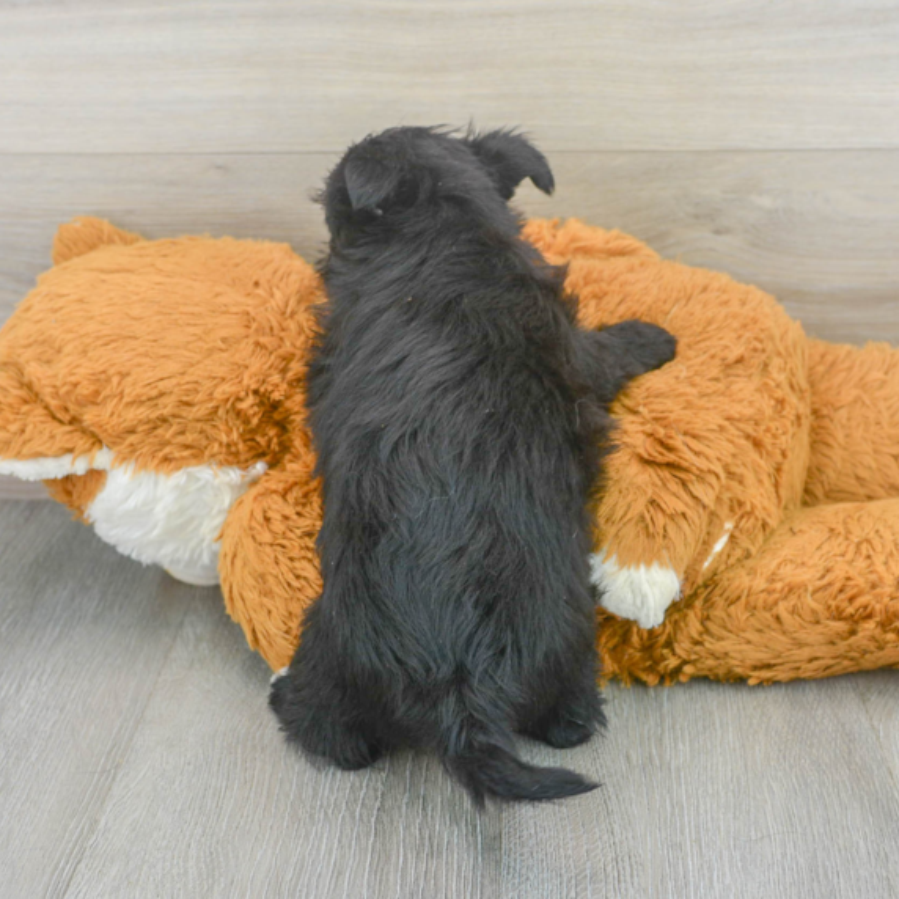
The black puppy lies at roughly 605 mm from the camera.
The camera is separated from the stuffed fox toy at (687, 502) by 658 mm.
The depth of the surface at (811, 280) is 828 mm.
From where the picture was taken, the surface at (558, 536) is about 617 mm away.
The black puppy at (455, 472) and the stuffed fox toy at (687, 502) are 119 mm apart.
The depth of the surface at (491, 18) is 768 mm.
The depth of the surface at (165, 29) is 771 mm.
